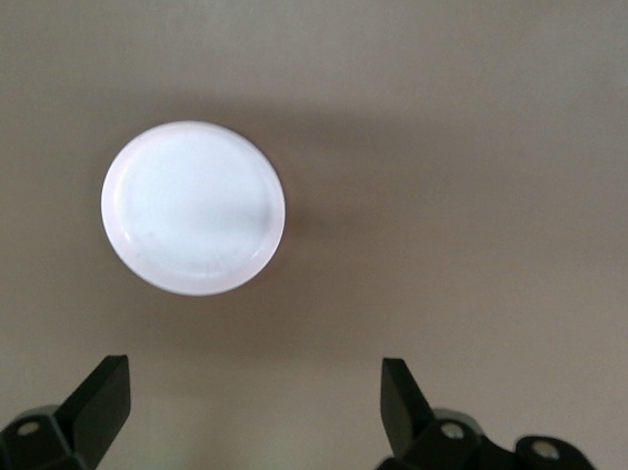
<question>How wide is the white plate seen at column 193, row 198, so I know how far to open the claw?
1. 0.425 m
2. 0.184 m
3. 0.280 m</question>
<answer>2. 0.184 m</answer>
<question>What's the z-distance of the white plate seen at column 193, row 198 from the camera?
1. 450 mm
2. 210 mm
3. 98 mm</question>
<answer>1. 450 mm</answer>
